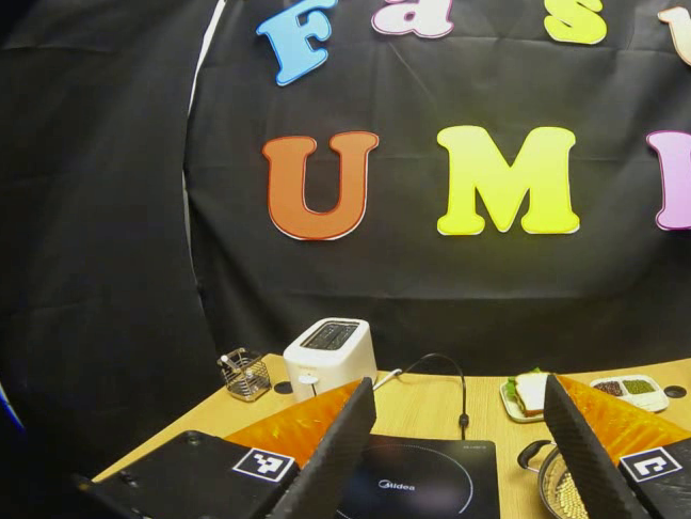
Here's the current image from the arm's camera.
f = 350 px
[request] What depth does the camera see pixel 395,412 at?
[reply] 60.6 cm
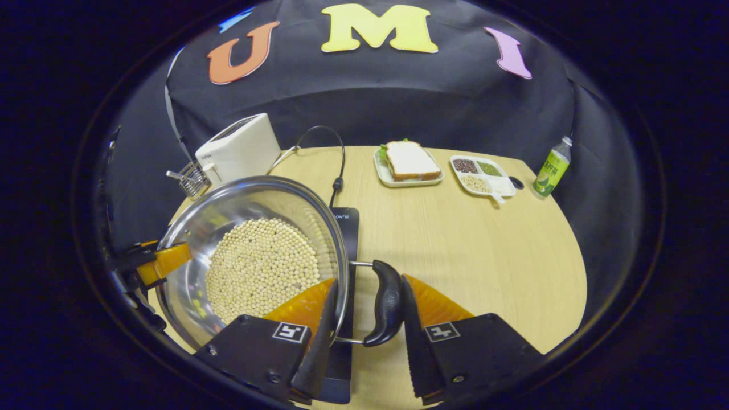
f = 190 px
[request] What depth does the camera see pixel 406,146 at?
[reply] 41.7 cm
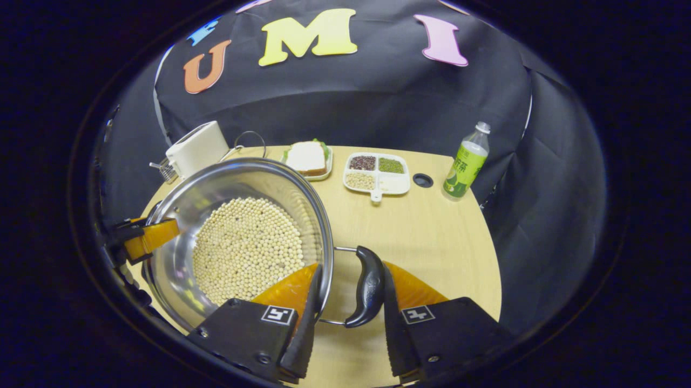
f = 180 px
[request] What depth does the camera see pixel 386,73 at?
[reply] 41.1 cm
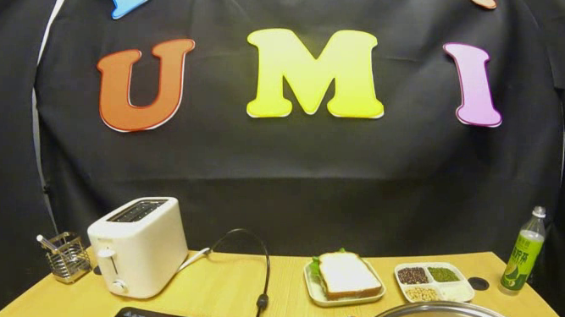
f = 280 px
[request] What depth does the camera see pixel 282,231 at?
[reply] 67.6 cm
